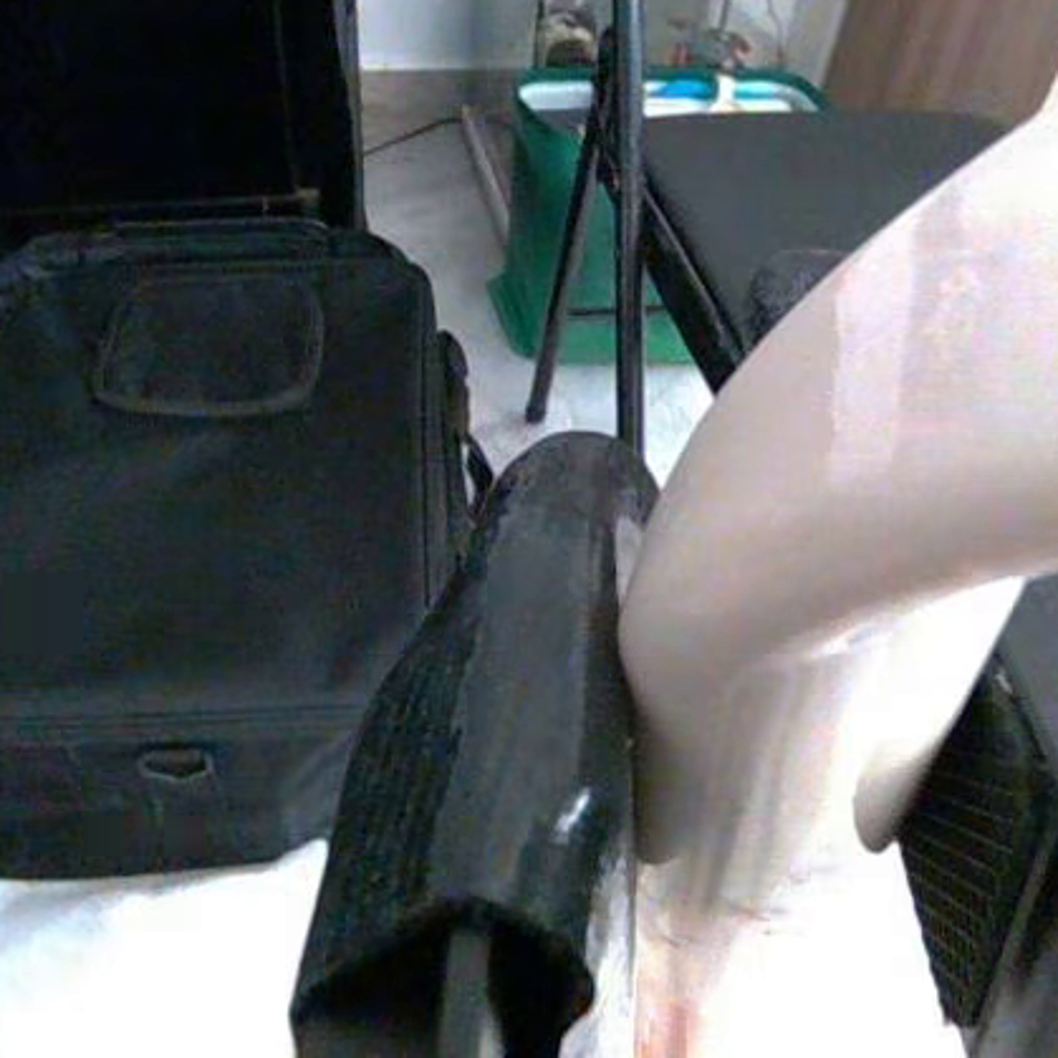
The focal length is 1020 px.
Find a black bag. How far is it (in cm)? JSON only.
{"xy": [172, 526], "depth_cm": 68.5}
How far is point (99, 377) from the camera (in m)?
0.79
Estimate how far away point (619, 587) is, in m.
0.07
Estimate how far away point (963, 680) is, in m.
0.06
